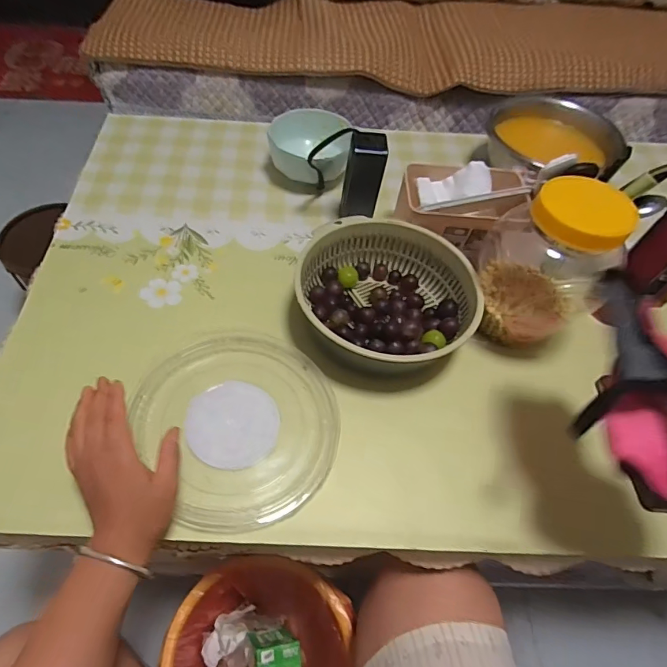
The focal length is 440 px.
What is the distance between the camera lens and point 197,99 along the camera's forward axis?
123.6 centimetres

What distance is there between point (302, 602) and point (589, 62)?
1658mm

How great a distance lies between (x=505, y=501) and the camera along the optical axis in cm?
47.2

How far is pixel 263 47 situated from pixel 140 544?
129.8cm

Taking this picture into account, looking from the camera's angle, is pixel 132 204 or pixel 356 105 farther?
pixel 356 105

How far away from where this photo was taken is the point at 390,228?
0.63 meters

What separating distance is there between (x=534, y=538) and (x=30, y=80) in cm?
254.8

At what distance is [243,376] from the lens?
534 millimetres

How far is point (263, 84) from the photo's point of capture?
123.0 centimetres

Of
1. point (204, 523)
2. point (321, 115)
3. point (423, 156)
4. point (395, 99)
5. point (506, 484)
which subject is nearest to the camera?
point (204, 523)

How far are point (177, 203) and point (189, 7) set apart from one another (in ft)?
3.26

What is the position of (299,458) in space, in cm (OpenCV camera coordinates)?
(-4.0, 14.1, 47.8)

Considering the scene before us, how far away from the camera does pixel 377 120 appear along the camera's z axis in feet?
4.28

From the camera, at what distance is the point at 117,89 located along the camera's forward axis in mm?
1219

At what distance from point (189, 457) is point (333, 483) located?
0.525 ft

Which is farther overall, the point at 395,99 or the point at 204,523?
the point at 395,99

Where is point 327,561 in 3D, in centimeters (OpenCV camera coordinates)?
(-0.8, 25.0, 46.2)

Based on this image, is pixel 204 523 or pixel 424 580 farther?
pixel 424 580

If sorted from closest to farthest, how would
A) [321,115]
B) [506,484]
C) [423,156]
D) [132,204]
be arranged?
1. [506,484]
2. [132,204]
3. [321,115]
4. [423,156]

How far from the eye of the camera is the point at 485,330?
60.6 cm

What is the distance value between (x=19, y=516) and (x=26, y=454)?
2.71 inches

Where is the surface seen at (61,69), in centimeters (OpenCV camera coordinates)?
(-127.2, -121.9, 202.1)

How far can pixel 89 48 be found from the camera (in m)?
1.16
